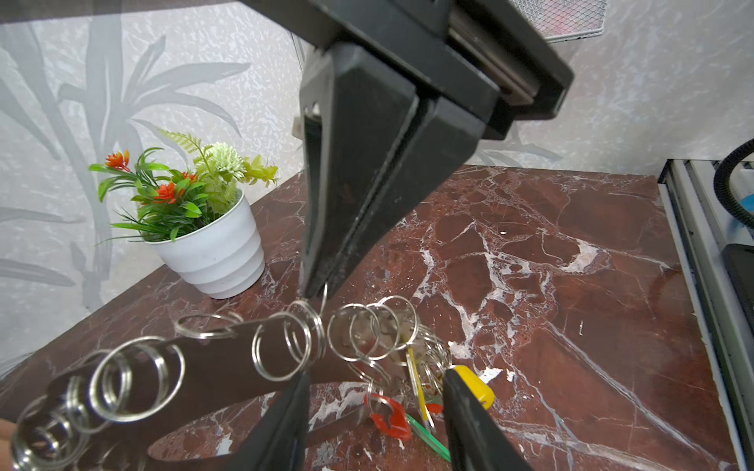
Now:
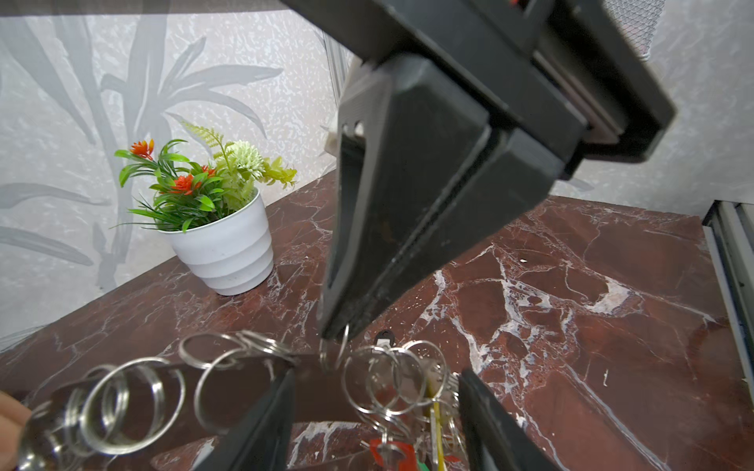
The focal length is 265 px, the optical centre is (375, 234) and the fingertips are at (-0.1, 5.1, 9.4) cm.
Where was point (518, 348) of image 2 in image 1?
[504, 312]
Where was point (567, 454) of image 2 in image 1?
[551, 397]
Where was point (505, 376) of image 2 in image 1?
[495, 338]
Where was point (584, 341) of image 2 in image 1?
[561, 299]
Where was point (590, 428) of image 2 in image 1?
[569, 372]
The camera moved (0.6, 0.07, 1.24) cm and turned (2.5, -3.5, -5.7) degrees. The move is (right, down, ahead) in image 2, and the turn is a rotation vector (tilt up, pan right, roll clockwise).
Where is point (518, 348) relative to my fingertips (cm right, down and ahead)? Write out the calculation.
Match in image 1: (504, 312)
Lens distortion: small
With the camera's turn undone = (504, 312) rotated by (-2.5, 3.5, 5.7) degrees = (517, 341)
Parallax in y = 341 − 348 = -7 px, too small to triangulate
Estimated depth ≈ 25.9 cm
Right of the camera ≈ 14.0 cm
Down from the camera ≈ 10.4 cm
Offset = (right, down, depth) − fingertips = (14.0, 10.4, 25.9) − (-0.1, 5.1, 9.4) = (14.1, 5.3, 16.5) cm
Between the fingers? no
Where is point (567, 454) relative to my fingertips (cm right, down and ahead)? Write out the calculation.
Match in image 1: (551, 397)
Lens distortion: small, but non-square pixels can throw off triangulation
Estimated depth ≈ 19.0 cm
Right of the camera ≈ 13.8 cm
Down from the camera ≈ 14.8 cm
Offset = (right, down, depth) − fingertips = (13.8, 14.8, 19.0) − (-0.1, 5.1, 9.4) = (13.9, 9.7, 9.6) cm
Between the fingers? no
